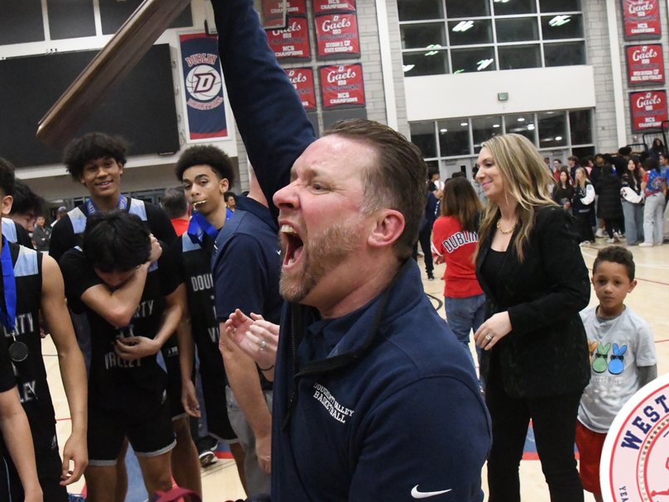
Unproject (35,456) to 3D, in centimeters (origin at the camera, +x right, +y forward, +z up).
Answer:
(-110, 256, -75)

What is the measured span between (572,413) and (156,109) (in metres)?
15.7

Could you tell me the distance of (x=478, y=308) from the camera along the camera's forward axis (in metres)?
5.15

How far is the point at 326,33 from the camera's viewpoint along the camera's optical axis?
18056mm

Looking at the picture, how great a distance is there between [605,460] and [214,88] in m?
16.0

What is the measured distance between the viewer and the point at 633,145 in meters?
19.0

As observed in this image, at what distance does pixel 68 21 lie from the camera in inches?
690

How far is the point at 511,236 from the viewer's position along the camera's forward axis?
9.47 feet

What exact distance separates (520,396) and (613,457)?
0.45 meters

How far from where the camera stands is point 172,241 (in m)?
3.51

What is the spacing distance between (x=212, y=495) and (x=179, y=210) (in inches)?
116

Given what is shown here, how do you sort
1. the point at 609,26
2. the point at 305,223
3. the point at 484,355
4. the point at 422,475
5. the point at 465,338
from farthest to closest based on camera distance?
the point at 609,26, the point at 465,338, the point at 484,355, the point at 305,223, the point at 422,475

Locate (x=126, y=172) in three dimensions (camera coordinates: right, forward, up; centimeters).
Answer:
(-524, 1769, 197)

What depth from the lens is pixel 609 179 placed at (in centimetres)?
1529

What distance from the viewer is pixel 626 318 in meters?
3.32

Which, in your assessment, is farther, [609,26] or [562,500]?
[609,26]

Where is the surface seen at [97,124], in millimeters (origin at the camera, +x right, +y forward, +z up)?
(-5705, 16920, 3039)

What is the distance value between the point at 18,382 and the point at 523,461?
3.22 metres

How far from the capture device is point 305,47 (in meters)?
18.0

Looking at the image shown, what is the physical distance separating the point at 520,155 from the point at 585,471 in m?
1.61

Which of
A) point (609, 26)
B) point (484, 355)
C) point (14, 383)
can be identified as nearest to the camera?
point (14, 383)

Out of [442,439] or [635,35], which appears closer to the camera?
[442,439]

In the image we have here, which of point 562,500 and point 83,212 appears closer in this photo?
point 562,500
